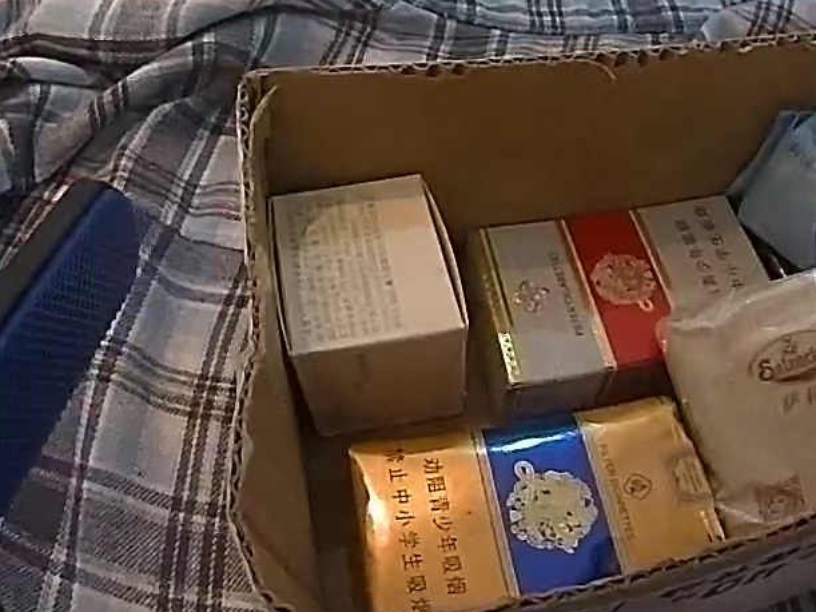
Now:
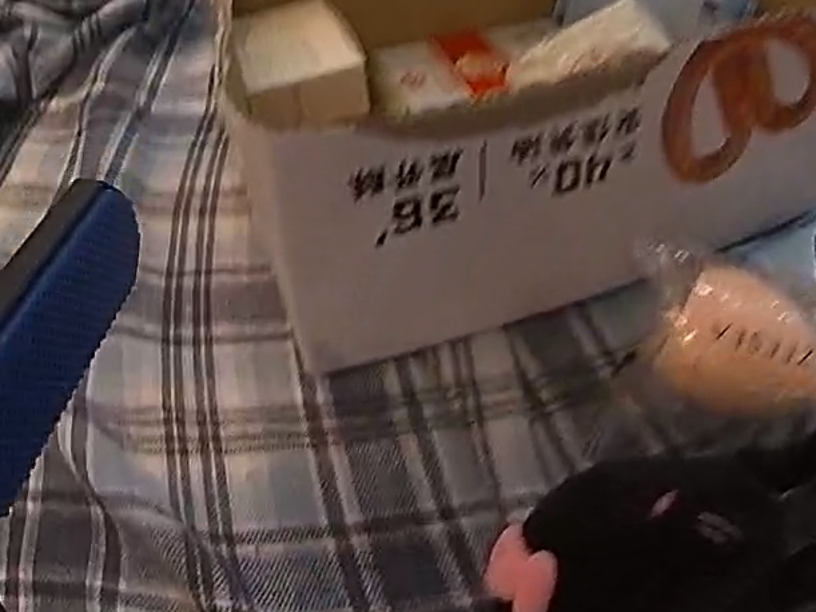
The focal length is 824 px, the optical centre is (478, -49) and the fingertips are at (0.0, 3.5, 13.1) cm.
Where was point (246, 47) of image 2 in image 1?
[298, 261]
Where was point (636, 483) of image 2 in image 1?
out of view
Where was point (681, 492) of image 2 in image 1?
out of view
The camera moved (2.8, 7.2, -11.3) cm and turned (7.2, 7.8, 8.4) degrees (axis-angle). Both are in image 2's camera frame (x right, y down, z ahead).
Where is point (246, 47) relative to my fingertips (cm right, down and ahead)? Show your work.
Same point in image 1: (298, 261)
Lens distortion: noticeable, but triangulation still works here
With the camera's turn undone = (298, 261) rotated by (-7.2, -7.8, -8.4) degrees = (222, 435)
Disparity in y = 435 - 47 = 388 px
Pixels from centre = 435 - (-49) = 484 px
Depth = (focal length * move down - pixels from centre * move ahead) / disparity = (824 * 7.2 - 484 * (-11.3)) / 388 = (5932.8 - (-5469.2)) / 388 = 11402 / 388 = 29.4 cm
Right of the camera ~ -8.6 cm
Down from the camera ~ 3.5 cm
Offset = (right, down, depth) - fingertips = (-8.6, 3.5, 29.4) - (0.0, 3.5, 13.1) = (-8.6, 0.0, 16.3) cm
Is that point where the fingertips would close? no
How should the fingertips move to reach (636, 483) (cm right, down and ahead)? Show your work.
Same point in image 1: out of view, so can't triangulate
Depth ~ 15.0 cm
Right of the camera ~ 3.4 cm
Down from the camera ~ 11.6 cm
Offset = (right, down, depth) - fingertips = (3.4, 11.6, 15.0) - (0.0, 3.5, 13.1) = (3.4, 8.1, 1.9) cm
Is that point where the fingertips would close? no
